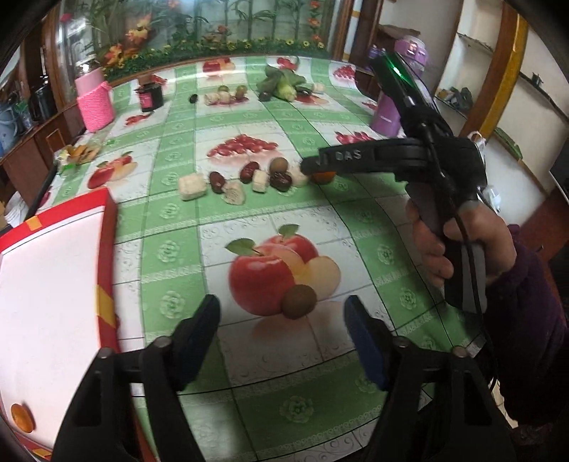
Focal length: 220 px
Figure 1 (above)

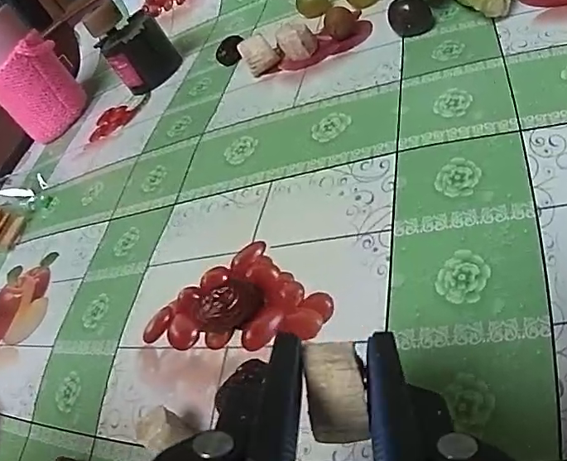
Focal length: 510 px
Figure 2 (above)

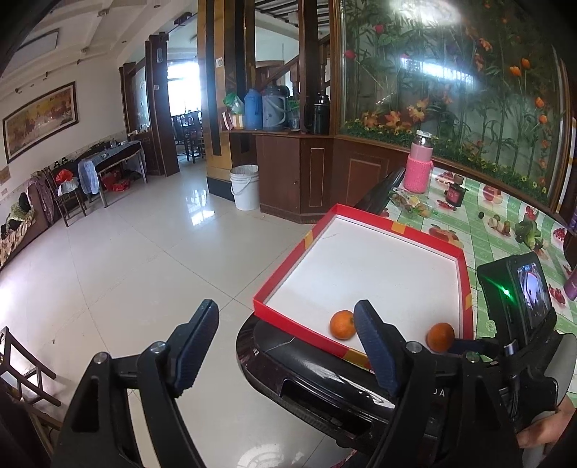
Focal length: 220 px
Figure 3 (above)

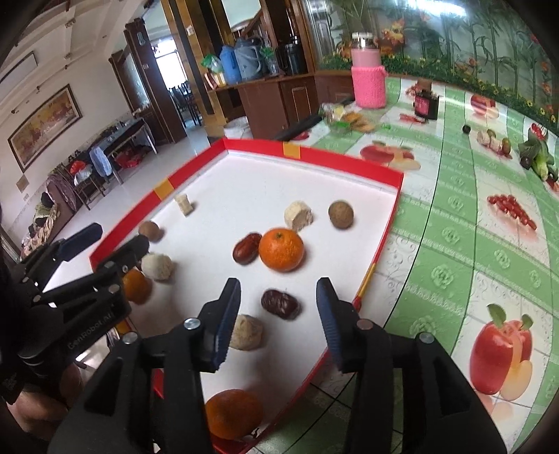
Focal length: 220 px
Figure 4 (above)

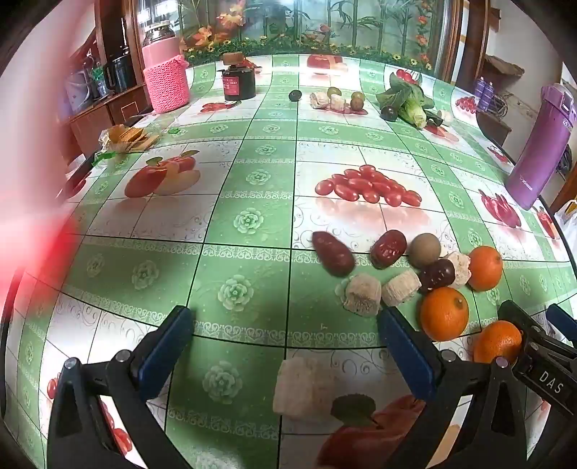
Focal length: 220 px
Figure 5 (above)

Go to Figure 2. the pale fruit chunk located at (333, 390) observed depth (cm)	11.1
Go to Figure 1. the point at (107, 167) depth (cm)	23.5
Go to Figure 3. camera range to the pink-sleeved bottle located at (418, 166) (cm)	52.3
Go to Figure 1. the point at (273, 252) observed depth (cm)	18.2
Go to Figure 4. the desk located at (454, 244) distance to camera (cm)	14.5
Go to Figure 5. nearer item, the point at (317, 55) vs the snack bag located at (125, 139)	snack bag located at (125, 139)
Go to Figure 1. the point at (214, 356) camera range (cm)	13.1
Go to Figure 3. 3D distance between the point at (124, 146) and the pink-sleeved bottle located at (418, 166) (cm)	364.7
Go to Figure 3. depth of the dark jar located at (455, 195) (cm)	50.0
